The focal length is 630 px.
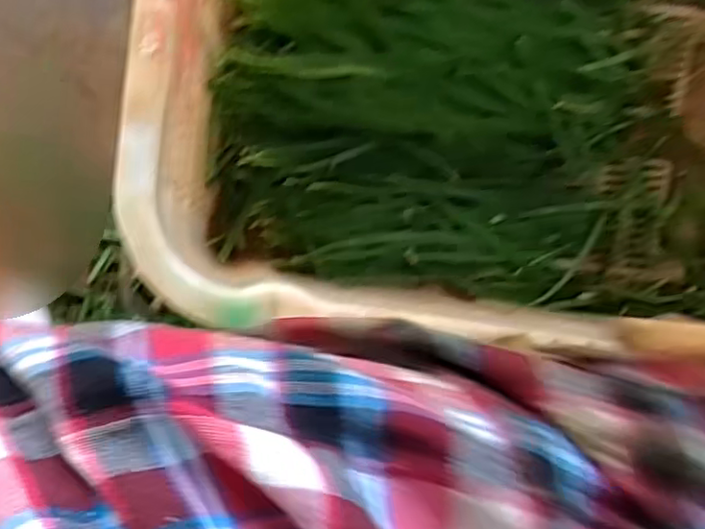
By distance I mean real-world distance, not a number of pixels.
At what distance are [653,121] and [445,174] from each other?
239mm

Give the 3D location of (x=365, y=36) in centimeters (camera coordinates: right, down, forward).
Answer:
(0.5, -20.9, 62.1)

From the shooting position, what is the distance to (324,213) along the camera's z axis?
26.81 inches

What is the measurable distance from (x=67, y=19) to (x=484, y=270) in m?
0.519

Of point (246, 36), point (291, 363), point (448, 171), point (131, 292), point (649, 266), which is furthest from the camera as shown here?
point (649, 266)

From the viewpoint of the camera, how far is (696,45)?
772mm

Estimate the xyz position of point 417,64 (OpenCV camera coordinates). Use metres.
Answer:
(0.052, -0.184, 0.633)

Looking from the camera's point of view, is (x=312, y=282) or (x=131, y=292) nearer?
(x=131, y=292)

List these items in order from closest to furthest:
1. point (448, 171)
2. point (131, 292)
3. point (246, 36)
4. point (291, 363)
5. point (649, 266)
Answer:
1. point (291, 363)
2. point (131, 292)
3. point (246, 36)
4. point (448, 171)
5. point (649, 266)

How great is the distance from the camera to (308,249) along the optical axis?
0.671 m

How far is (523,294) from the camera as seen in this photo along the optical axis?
2.489 ft

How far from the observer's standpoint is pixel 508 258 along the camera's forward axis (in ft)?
2.384

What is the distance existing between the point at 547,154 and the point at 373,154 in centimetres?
18.7

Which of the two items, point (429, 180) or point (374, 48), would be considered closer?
point (374, 48)

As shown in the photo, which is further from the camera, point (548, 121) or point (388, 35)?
point (548, 121)

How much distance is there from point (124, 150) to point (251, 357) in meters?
0.262

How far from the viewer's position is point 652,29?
76.7 centimetres

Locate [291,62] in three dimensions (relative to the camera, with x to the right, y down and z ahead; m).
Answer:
(-0.062, -0.188, 0.612)

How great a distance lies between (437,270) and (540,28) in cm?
25.6

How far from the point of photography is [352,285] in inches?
27.34

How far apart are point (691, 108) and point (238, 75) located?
19.77 inches

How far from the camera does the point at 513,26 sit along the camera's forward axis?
2.263 feet

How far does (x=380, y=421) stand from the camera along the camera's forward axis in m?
0.122
